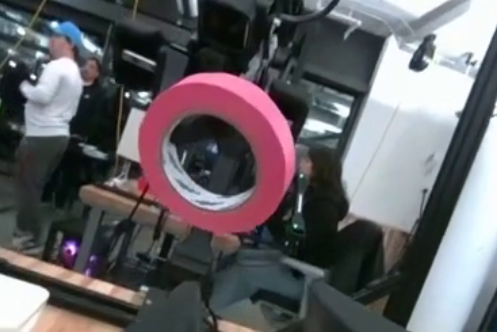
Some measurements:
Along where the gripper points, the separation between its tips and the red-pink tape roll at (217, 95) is 20.7 centimetres.
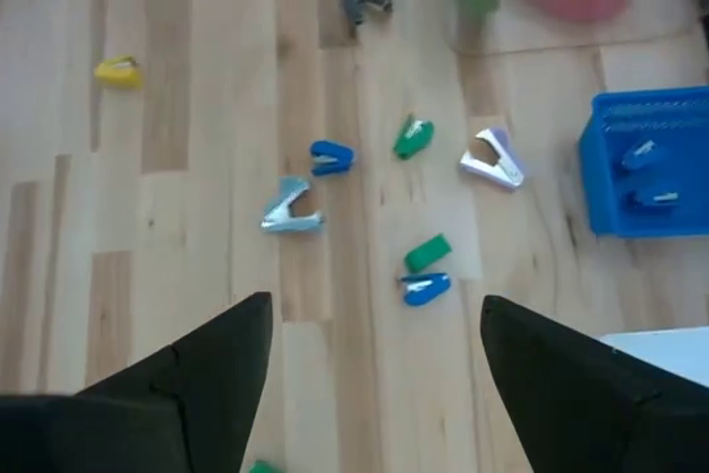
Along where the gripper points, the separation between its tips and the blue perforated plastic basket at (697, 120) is 27.6 centimetres.
